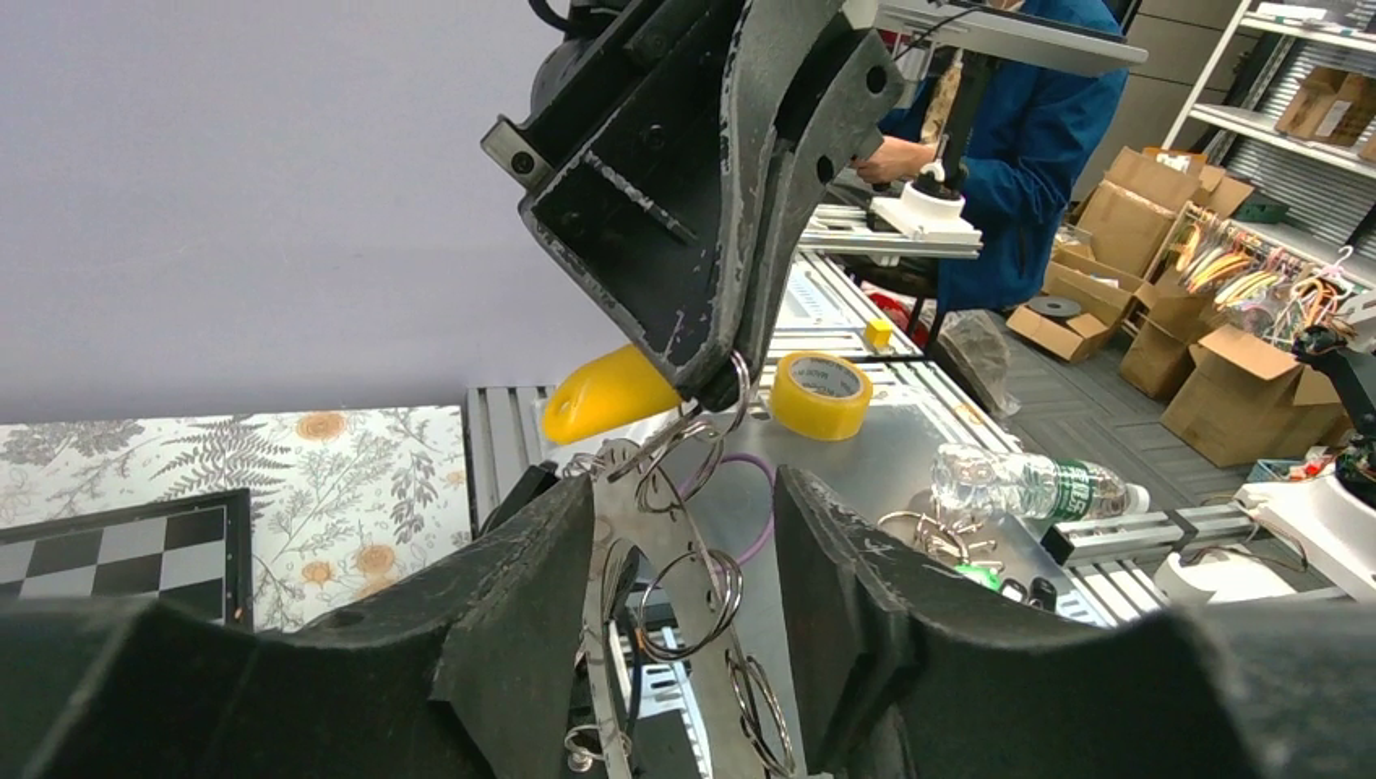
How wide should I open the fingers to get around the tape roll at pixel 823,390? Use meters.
0.100 meters

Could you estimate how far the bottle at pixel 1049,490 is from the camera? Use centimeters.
66.1 centimeters

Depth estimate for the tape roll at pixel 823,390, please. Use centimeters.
76.5 centimeters

